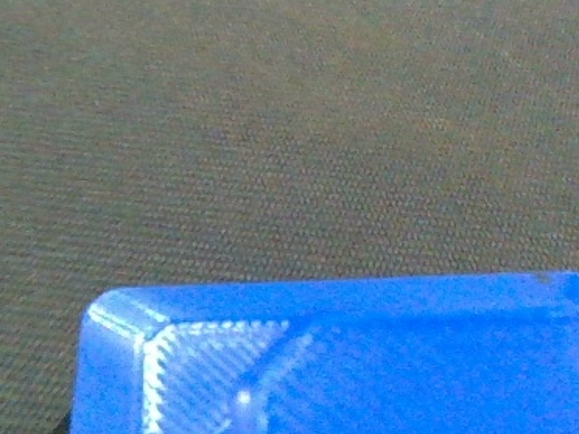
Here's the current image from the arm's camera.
Query: How far does pixel (243, 13) lie from the point of view of this shot? Tell me briefly.
Result: Along the camera's viewing axis, pixel (243, 13) is 214 mm out.
Query: distance from camera to pixel (24, 266)? Tell me briefly.
Result: From where the picture was taken, pixel (24, 266) is about 143 mm away.
Query: Please report the distance between the lens and pixel (428, 193). Tell me briefly.
Result: Along the camera's viewing axis, pixel (428, 193) is 173 mm out.
Query: Is pixel (321, 122) nearer than 95 mm to the camera or not?
Result: Nope.
Query: What's the distance between pixel (24, 266) and pixel (263, 129)? Tell me briefly.
Result: As the crow flies, pixel (24, 266) to pixel (263, 129) is 74 mm.
Query: Give me the depth of pixel (69, 89). Tell me briefly.
Result: Seen from the camera, pixel (69, 89) lies at a depth of 182 mm.
